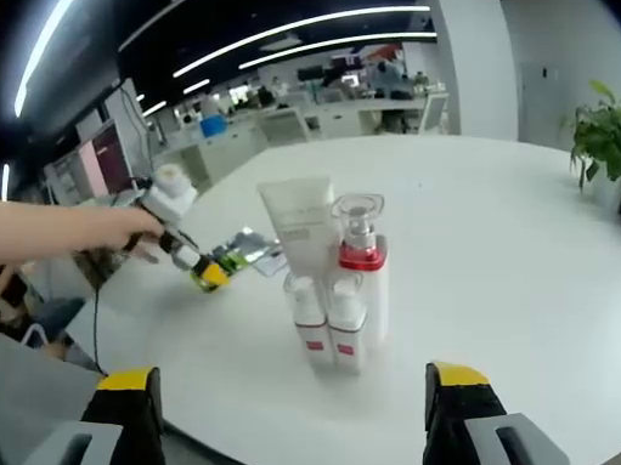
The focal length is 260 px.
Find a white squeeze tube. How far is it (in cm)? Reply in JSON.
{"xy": [298, 203], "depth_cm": 20.1}
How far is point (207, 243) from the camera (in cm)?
56.1
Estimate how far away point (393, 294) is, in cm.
31.7
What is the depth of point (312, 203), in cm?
19.9
